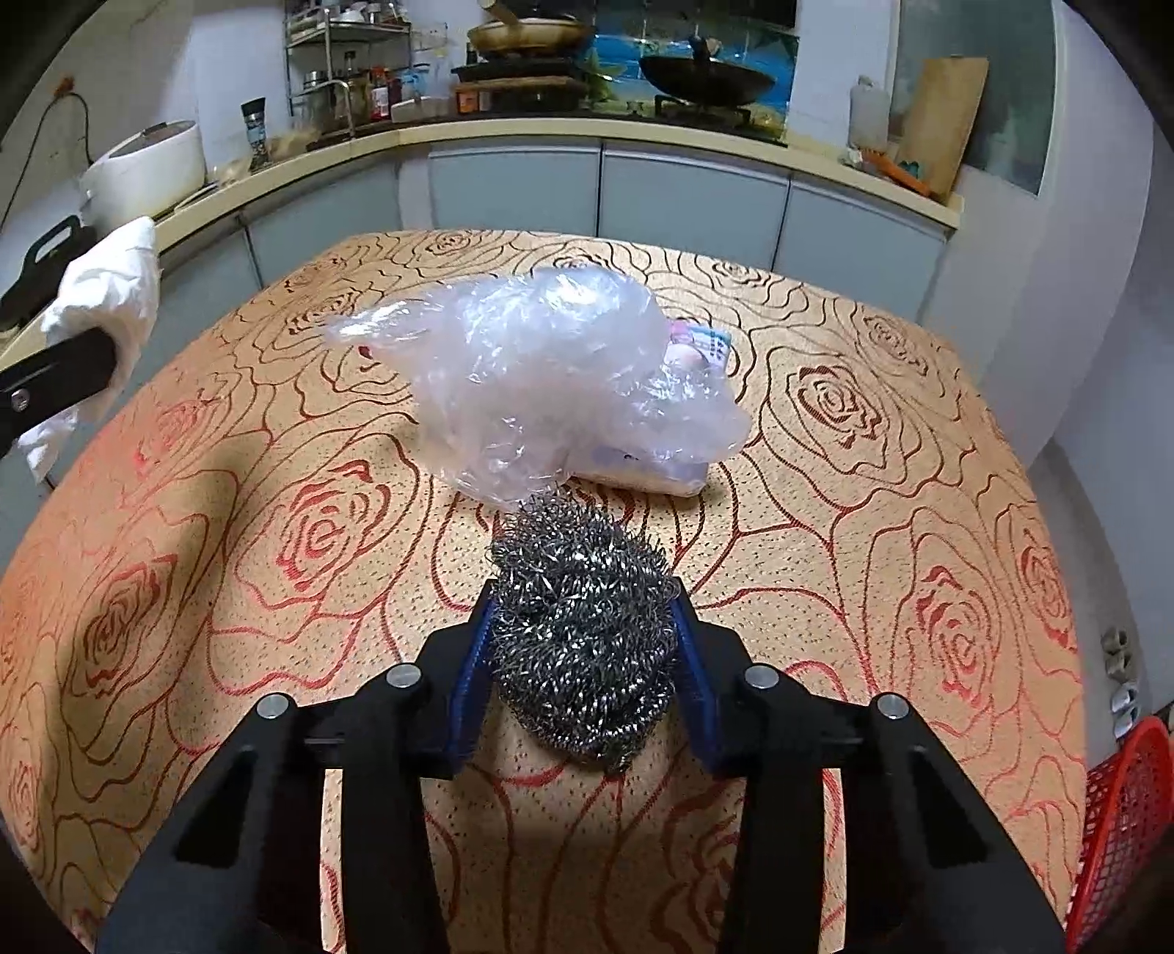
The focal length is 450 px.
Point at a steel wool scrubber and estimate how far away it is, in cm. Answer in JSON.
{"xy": [585, 630], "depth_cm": 9.2}
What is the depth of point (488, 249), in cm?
35.4
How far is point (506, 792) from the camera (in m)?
0.100
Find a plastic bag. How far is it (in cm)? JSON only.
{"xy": [548, 376], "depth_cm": 12.2}
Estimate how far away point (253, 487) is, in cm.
16.8
